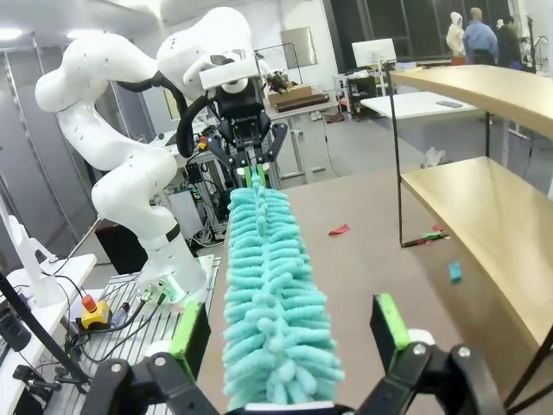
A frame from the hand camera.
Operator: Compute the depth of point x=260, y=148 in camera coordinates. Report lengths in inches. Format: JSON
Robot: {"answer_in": 18.4}
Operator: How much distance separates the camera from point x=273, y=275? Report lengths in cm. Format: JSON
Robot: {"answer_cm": 21.3}
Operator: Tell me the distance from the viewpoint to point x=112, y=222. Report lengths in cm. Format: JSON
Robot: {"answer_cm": 207.4}
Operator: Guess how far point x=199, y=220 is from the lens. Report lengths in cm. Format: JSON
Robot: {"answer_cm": 242.7}
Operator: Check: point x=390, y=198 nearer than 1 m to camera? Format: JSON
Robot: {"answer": true}
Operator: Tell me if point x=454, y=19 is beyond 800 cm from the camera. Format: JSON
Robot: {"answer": false}
